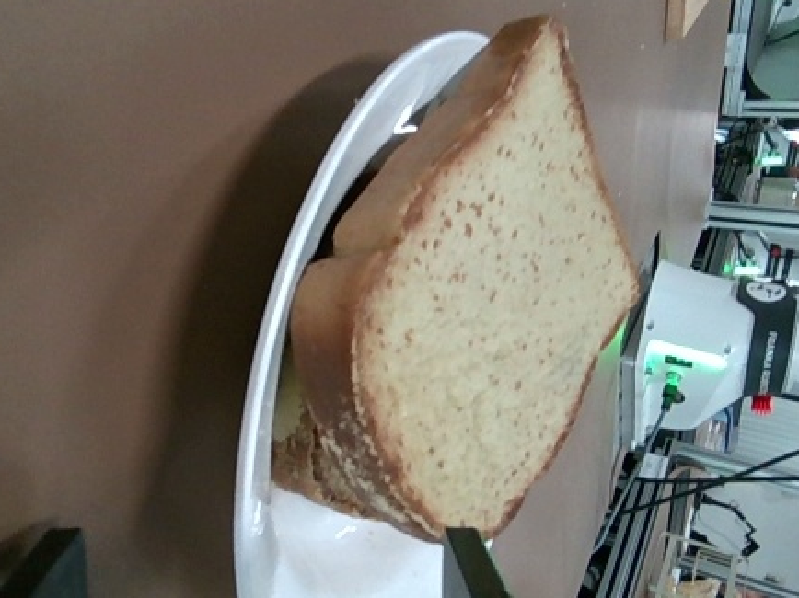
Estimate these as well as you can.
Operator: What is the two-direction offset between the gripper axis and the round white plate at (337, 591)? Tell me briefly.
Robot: It's 1.9 cm to the right and 4.4 cm down.
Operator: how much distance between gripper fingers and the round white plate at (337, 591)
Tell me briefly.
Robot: Distance is 8.0 cm.
